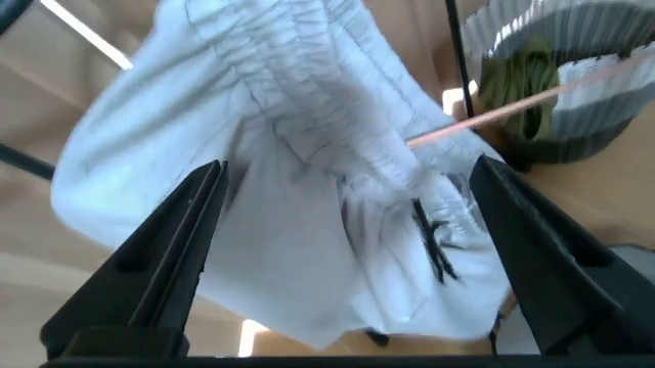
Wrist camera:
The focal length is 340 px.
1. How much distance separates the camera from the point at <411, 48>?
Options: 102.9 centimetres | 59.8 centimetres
102.9 centimetres
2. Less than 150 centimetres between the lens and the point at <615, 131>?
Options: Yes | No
Yes
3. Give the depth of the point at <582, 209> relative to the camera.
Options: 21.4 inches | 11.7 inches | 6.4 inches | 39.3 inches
39.3 inches
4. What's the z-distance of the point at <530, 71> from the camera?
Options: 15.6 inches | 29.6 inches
29.6 inches
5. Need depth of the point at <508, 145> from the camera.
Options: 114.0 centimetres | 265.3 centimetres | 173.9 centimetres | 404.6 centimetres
114.0 centimetres
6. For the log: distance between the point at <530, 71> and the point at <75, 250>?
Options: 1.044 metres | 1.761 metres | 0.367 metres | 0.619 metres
1.044 metres
